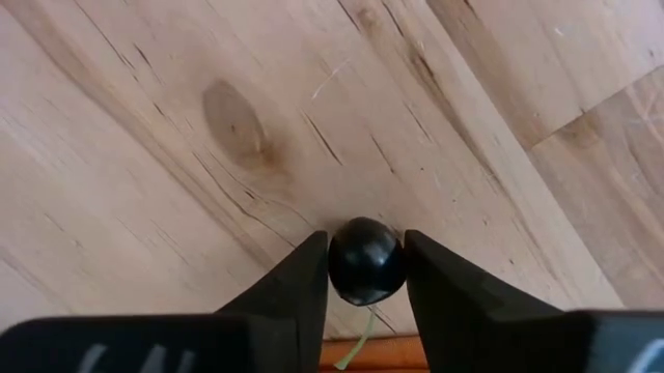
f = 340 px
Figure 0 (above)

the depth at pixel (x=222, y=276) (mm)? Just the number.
127
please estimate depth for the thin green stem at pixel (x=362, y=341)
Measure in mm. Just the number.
129
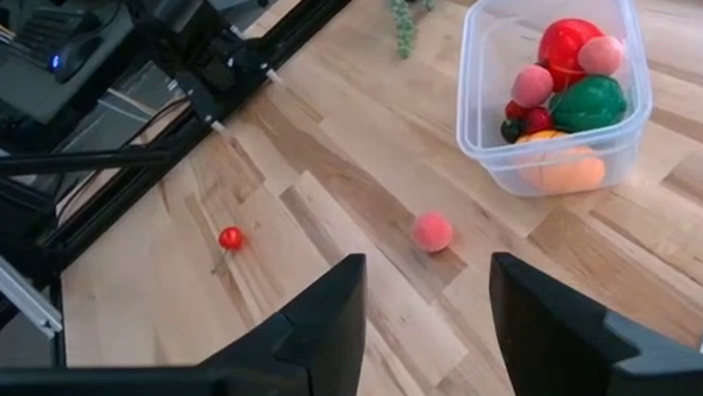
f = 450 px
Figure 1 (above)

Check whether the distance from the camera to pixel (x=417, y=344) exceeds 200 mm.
Yes
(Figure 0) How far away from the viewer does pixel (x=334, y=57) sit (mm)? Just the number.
97
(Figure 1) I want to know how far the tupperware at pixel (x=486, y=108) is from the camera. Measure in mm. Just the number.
364
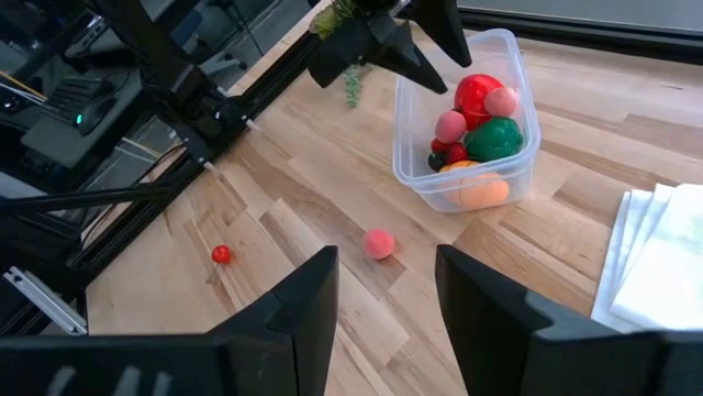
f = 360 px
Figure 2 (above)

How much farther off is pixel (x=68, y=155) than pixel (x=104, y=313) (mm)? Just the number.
348
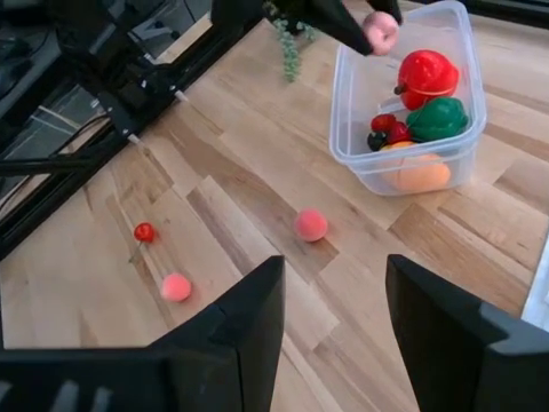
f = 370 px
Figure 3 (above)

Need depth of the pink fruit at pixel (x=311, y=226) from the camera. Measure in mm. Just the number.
361
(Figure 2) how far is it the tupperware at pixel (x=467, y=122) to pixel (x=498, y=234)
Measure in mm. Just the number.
123
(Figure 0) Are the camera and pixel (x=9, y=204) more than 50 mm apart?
Yes
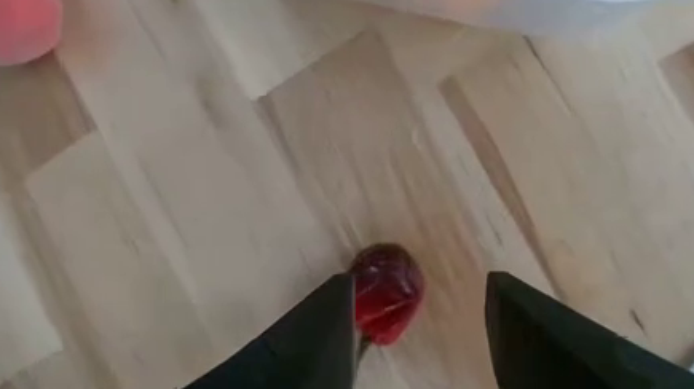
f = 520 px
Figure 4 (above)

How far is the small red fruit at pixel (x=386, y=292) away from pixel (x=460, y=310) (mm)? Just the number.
20
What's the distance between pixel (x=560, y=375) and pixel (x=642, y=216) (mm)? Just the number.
67
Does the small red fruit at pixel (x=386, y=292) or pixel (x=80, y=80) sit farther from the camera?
pixel (x=80, y=80)
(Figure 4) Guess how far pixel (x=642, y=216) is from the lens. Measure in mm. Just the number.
119
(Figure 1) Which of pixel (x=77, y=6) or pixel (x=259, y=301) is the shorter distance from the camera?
pixel (x=259, y=301)
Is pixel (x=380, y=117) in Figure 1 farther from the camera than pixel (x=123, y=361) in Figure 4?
Yes
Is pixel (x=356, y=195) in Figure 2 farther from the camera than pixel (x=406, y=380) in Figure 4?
Yes
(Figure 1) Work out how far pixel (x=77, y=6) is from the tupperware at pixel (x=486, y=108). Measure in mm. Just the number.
1175
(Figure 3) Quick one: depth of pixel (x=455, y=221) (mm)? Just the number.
314
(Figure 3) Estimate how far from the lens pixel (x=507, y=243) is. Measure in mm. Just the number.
284
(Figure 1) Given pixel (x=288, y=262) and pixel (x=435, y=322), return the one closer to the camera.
pixel (x=435, y=322)
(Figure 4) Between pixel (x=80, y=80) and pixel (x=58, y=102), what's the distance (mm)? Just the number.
10
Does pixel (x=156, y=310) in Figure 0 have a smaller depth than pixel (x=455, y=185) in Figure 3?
Yes
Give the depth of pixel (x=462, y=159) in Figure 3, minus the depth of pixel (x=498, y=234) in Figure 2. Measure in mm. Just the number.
-52
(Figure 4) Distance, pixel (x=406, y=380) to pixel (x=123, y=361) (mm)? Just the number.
83
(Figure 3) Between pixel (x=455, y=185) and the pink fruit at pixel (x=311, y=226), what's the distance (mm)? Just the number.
139
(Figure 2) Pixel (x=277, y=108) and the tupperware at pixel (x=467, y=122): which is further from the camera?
pixel (x=277, y=108)
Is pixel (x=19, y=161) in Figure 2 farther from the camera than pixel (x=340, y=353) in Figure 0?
Yes
